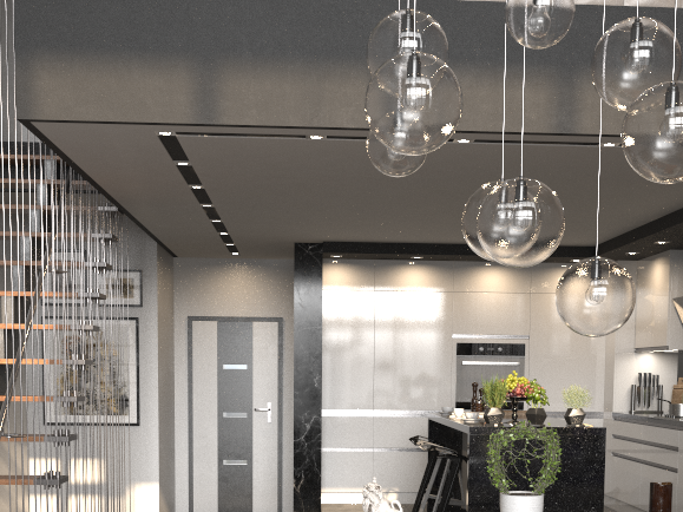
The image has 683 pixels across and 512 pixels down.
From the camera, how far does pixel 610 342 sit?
31.8 feet

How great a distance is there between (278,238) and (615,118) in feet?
14.8

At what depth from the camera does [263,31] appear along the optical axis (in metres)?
5.16

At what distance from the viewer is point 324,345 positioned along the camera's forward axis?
974cm

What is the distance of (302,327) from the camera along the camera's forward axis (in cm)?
942

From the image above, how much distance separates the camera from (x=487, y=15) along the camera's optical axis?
5.21m

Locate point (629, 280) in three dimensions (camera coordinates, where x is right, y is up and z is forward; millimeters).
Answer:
(850, -70, 3077)

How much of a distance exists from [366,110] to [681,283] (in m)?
6.78

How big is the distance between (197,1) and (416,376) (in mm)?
5288

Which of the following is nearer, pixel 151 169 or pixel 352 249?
pixel 151 169

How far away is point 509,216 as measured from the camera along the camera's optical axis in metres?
2.76

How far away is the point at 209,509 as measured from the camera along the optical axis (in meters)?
10.5

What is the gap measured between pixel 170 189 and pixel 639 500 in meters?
4.69

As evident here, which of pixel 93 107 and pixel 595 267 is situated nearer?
pixel 595 267

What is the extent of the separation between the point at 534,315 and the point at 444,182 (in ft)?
12.1

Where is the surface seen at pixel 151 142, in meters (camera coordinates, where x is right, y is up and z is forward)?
(-0.96, 0.56, 5.52)

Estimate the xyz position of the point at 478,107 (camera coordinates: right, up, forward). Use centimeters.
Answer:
(66, 69, 517)

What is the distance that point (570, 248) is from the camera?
946cm

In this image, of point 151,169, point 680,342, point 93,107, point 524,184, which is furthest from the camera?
point 680,342

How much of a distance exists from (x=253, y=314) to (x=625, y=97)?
26.8ft

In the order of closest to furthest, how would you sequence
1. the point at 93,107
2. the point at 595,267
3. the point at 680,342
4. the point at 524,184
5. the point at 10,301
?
the point at 524,184
the point at 595,267
the point at 93,107
the point at 10,301
the point at 680,342

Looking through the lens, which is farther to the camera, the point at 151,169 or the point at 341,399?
the point at 341,399

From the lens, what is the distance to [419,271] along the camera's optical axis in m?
9.85
